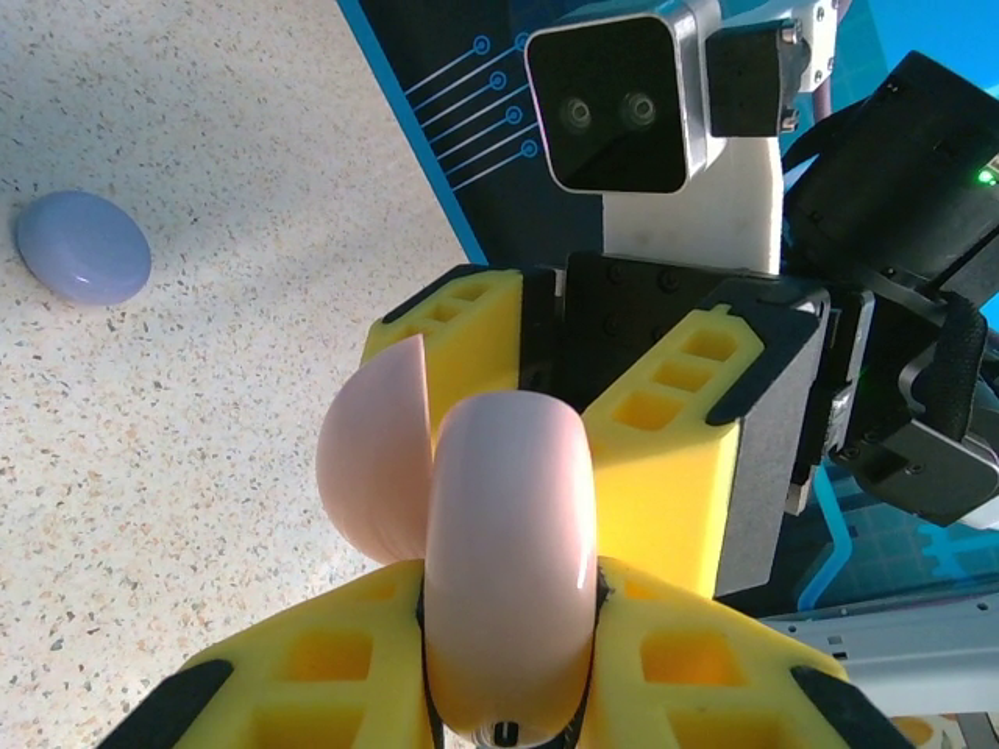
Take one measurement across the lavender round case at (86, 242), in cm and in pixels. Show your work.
Real size: about 4.5 cm
Edge pixels: (45, 284), (120, 209)
Size in the image = sqrt((120 - 45)^2 + (284 - 209)^2) = 106 px
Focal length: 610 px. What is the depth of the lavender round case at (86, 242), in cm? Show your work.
Distance = focal length * real size / size in the image = 610 * 4.5 / 106 = 25.9 cm
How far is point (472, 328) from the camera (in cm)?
15.1
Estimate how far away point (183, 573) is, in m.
0.257
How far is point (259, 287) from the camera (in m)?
0.352
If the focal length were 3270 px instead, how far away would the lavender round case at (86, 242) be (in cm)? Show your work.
Distance = focal length * real size / size in the image = 3270 * 4.5 / 106 = 138.8 cm
